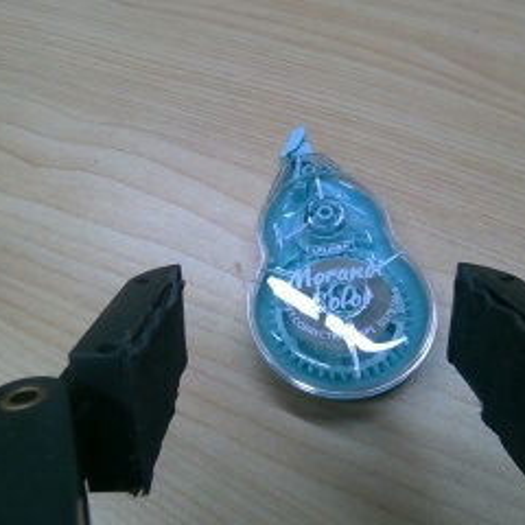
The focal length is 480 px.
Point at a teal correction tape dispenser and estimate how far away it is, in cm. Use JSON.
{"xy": [340, 298], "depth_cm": 12.9}
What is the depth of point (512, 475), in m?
0.119
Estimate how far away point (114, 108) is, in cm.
19.8
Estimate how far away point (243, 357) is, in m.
0.139
